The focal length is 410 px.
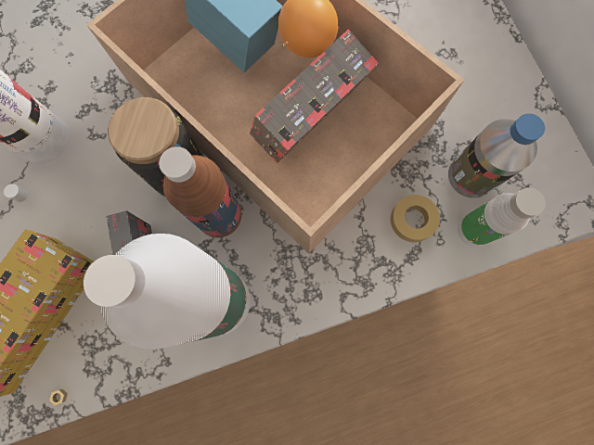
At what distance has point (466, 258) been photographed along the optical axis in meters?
0.55

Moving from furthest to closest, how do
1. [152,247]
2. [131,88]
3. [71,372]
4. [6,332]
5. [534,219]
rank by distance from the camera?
1. [131,88]
2. [534,219]
3. [71,372]
4. [6,332]
5. [152,247]

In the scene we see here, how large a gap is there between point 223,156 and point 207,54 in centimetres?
24.0

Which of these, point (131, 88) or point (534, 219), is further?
point (131, 88)

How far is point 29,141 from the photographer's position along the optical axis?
532 mm

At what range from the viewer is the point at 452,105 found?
23.67 inches

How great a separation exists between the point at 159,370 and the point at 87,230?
0.707ft

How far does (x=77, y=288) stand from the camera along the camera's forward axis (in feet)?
1.74

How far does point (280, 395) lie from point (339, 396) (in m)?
0.20

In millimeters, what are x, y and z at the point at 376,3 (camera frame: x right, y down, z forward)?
(125, -345, 643)

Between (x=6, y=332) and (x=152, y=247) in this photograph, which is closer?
(x=152, y=247)

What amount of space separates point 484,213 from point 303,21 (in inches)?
12.10

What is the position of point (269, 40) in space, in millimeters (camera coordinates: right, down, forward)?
(-37, -249, 557)

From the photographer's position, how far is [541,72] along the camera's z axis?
0.61 metres

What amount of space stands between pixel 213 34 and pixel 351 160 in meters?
0.25

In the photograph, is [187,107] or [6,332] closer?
[6,332]

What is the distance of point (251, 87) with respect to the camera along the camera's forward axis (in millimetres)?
608

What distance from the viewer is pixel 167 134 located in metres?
0.44

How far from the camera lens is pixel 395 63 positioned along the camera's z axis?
0.54 m

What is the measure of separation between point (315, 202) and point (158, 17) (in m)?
0.34

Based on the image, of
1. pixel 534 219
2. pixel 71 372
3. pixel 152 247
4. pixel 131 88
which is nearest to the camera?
pixel 152 247

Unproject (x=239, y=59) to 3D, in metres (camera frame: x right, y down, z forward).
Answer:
(-0.077, -0.219, 0.549)

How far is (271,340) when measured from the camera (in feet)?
1.73
